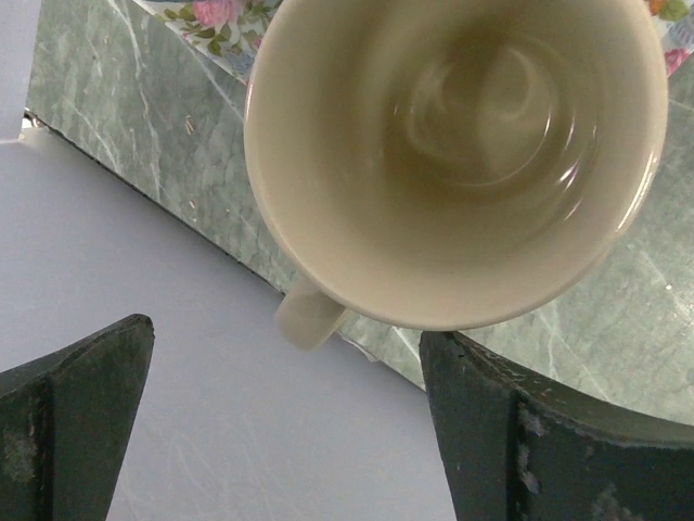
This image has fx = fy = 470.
Ranking pixel x=12, y=284 and pixel x=184, y=131 by distance from the camera, which comes out farther? pixel x=184, y=131
camera to pixel x=194, y=367 distance pls around 25.2 centimetres
What depth does the camera see pixel x=316, y=52 at? around 13.0 centimetres
Find the distance between pixel x=255, y=477 and the camera. around 21.7 centimetres
how far is pixel x=351, y=462 from pixel x=184, y=131 in real life around 22.3 centimetres
